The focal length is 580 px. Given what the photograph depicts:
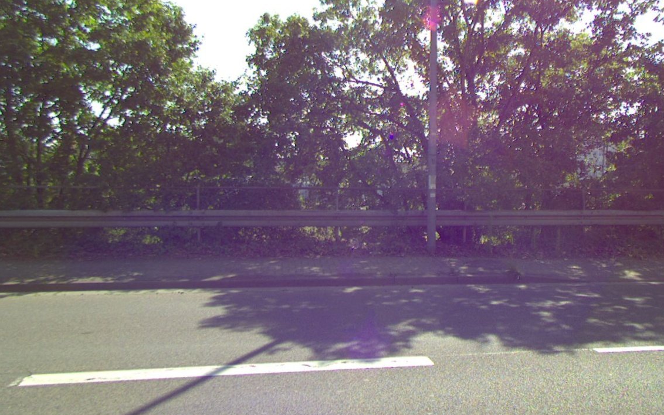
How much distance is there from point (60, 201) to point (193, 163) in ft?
8.77

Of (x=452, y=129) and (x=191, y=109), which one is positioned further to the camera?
(x=452, y=129)

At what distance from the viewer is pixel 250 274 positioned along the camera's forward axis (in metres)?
9.10

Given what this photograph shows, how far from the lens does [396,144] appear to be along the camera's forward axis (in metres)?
14.7

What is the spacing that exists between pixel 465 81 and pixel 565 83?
104 inches

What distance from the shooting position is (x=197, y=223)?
11262mm

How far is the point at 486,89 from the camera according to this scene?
15330mm

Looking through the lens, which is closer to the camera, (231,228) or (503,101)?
(231,228)

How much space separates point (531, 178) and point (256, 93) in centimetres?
610

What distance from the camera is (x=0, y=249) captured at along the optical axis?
35.2 ft

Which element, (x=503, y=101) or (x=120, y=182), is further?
(x=503, y=101)

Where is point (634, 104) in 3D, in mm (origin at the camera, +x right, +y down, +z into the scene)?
(7624, -2499, 14131)

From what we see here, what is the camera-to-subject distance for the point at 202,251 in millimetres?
10894

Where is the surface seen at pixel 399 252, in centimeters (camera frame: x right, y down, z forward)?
(128, 82, 1095)

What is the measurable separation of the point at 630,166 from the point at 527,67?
311cm

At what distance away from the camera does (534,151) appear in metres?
12.5

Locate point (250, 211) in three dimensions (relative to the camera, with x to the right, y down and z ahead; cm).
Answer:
(-155, 7, 1133)

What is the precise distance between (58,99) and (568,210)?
421 inches

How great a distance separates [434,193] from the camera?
43.2ft

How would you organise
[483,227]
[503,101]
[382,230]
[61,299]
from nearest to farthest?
[61,299] < [483,227] < [382,230] < [503,101]

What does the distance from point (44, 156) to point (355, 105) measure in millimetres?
7761

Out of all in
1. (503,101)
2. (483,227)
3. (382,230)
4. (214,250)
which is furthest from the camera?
(503,101)

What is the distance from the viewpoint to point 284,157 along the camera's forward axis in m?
12.2
